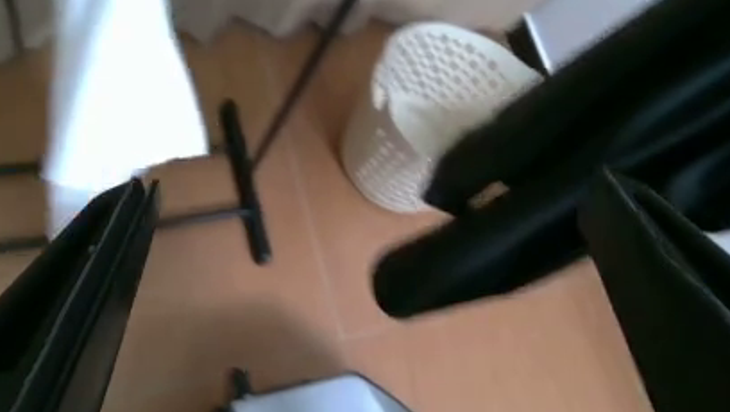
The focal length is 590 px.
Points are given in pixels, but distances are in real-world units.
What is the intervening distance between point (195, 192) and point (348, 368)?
1.715 feet

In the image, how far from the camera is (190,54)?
140.7cm

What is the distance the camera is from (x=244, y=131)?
1397 millimetres

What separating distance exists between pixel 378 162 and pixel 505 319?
553 millimetres

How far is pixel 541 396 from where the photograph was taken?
1.492m

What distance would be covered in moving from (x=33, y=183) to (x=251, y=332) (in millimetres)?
549

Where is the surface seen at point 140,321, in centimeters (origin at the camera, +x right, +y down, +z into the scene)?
(-46.1, 23.5, 116.3)

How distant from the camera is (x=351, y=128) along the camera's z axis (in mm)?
1392

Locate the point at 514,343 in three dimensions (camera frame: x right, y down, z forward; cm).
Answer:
(37.3, 34.7, 150.9)

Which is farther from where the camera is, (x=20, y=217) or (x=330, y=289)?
(x=330, y=289)

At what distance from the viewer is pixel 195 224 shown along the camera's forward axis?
1.277 meters

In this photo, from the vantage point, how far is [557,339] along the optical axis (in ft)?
5.144

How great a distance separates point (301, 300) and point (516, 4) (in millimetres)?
1075

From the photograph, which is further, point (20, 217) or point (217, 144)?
point (217, 144)

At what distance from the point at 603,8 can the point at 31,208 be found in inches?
58.26

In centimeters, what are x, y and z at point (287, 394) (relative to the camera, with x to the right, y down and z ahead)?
(-13.5, 32.0, 98.2)

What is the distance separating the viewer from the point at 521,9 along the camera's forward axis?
1792 millimetres

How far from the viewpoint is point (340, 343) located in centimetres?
132.4

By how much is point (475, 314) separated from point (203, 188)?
0.738 m

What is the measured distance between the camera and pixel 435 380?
139.0 cm
